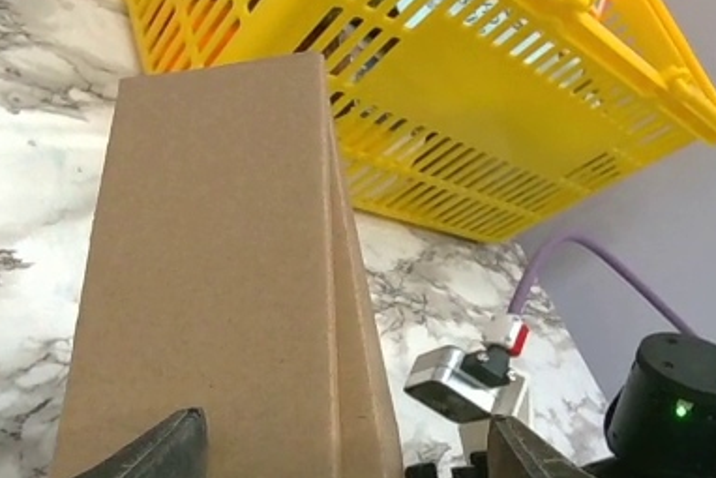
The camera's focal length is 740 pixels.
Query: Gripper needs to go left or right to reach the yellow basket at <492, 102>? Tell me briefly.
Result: From what I can see, right.
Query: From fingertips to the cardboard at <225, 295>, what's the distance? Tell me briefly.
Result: Around 4.9 cm to the cardboard at <225, 295>.
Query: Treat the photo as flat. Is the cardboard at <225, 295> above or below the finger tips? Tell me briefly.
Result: The cardboard at <225, 295> appears above the finger tips in the photo.
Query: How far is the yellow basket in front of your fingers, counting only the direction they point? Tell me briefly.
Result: 35.5 cm or so.
